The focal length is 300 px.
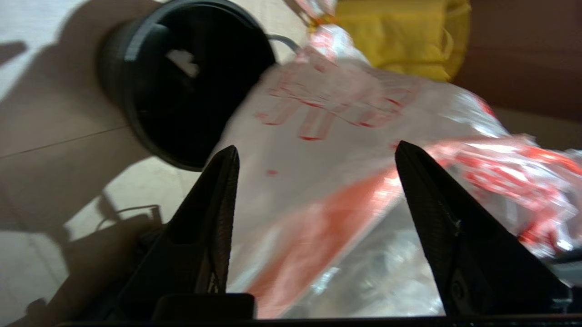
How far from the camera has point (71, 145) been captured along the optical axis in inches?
21.89

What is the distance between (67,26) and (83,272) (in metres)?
0.498

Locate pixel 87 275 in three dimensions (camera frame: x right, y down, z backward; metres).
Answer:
(-0.452, 0.243, -0.650)

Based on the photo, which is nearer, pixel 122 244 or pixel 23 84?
pixel 23 84

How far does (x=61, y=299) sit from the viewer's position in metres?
0.629

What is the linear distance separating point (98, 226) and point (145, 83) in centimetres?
32.6

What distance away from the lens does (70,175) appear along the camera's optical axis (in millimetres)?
569

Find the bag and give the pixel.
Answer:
(336, 136)

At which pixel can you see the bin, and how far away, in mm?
[181, 91], 623 mm

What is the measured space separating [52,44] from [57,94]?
0.272 feet

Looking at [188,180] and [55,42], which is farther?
[188,180]

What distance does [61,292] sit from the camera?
0.624m

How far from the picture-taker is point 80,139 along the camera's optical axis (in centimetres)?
56.4

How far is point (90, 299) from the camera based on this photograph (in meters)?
0.673

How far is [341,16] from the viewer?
767 millimetres

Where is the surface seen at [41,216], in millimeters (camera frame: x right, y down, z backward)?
(-473, 96, -556)

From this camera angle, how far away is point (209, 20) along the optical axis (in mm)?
476

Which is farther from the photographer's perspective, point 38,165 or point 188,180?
point 188,180

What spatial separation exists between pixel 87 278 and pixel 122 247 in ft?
0.301
